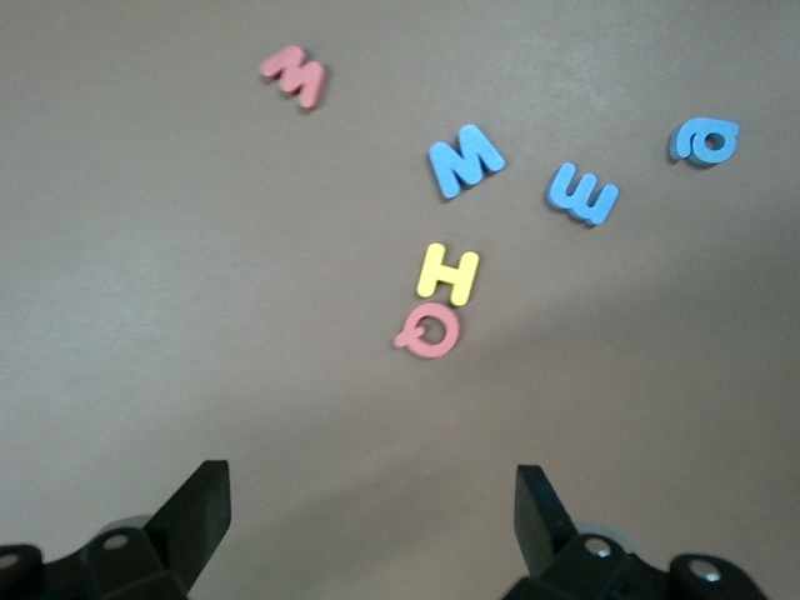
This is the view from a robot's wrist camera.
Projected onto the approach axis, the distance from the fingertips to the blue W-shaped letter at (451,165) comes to 12.3 centimetres.
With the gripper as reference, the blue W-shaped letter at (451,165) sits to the right.
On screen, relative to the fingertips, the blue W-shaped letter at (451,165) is higher.
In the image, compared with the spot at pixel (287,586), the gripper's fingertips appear higher.
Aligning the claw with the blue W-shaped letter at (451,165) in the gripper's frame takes 3.7 centimetres to the right and 13.1 centimetres up.
